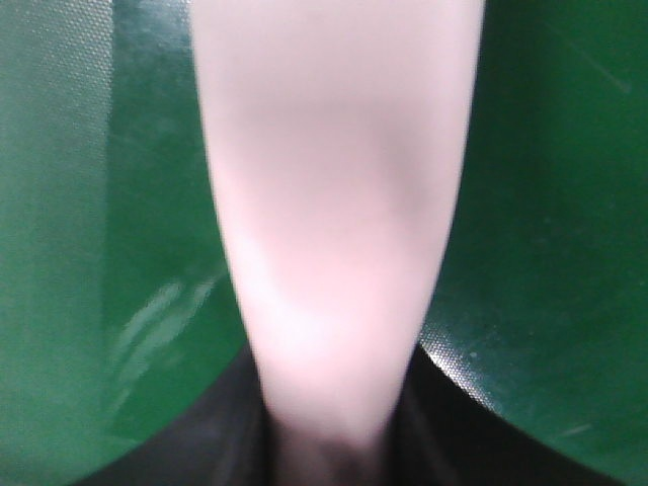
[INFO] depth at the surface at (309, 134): 3 inches.
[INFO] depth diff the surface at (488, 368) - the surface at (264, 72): 4 inches.
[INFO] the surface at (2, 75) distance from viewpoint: 6 inches.
